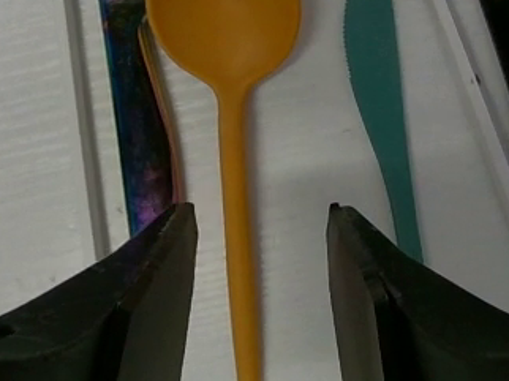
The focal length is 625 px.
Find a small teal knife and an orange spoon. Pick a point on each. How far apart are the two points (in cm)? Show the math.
Small teal knife: at (378, 72), depth ~ 17.2 cm
Orange spoon: at (225, 8), depth ~ 16.5 cm
Gap across the image ~ 4.5 cm
Depth gap = 17.2 - 16.5 = 0.7 cm
Total distance = sqrt(gap across the image**2 + depth gap**2) = sqrt(4.5**2 + 0.7**2) = 4.6 cm
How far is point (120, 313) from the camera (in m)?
0.08
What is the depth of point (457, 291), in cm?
9.0
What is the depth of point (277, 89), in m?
0.18
